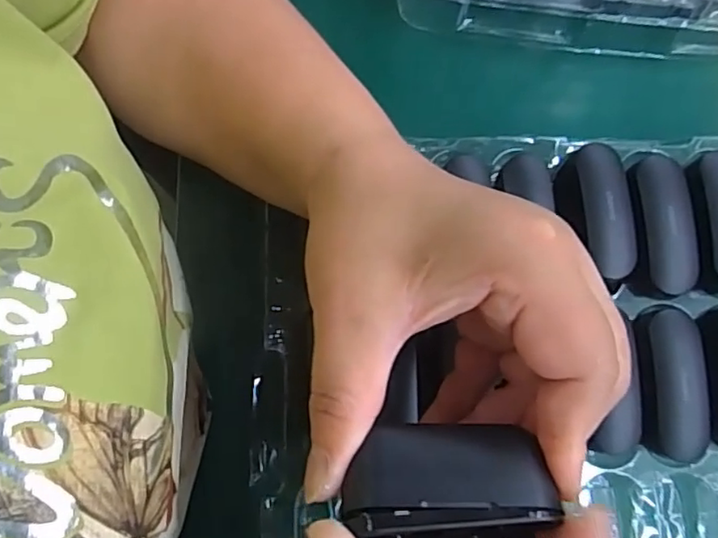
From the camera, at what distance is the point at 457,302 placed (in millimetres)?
181

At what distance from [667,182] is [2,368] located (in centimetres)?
28.6

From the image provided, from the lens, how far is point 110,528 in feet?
0.653

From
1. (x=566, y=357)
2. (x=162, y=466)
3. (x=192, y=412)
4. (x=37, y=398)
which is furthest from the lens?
(x=192, y=412)

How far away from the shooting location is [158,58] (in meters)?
0.244

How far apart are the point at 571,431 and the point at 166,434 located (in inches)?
5.65

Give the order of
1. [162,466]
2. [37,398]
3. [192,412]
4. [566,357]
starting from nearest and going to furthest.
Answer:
1. [566,357]
2. [37,398]
3. [162,466]
4. [192,412]

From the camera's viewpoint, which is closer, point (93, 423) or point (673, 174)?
point (93, 423)

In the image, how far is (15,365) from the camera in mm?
192

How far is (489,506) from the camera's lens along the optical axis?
0.174m

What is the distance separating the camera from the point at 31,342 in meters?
0.197

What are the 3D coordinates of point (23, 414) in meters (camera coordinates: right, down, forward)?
(-0.110, 0.048, 0.190)

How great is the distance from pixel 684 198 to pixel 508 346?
0.431ft

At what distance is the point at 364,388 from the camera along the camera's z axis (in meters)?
0.182

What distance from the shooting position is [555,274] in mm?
172

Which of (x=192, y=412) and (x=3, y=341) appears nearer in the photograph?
(x=3, y=341)

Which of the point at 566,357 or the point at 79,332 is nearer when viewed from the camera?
the point at 566,357

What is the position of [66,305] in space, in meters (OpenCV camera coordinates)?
(-0.102, 0.013, 0.204)

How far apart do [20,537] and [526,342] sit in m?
0.166

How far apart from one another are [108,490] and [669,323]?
0.791 feet

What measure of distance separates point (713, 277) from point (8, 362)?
0.291m

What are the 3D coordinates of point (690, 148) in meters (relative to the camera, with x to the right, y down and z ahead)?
(0.162, -0.059, 0.301)

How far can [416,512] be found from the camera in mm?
173
